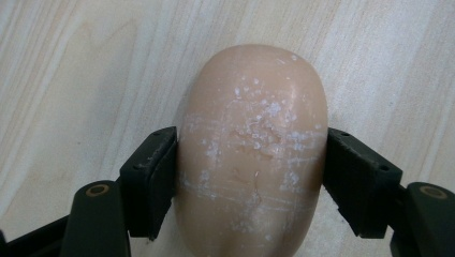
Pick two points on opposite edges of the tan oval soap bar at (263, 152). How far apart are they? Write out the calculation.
Real size ≈ 5.1 cm
Opposite edges: (178, 147), (323, 156)
Size in pixels = √((323 − 178)² + (156 − 147)²) = 145 px
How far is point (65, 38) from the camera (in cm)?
11.2
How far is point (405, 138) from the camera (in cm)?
10.8
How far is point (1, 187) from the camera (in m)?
0.113
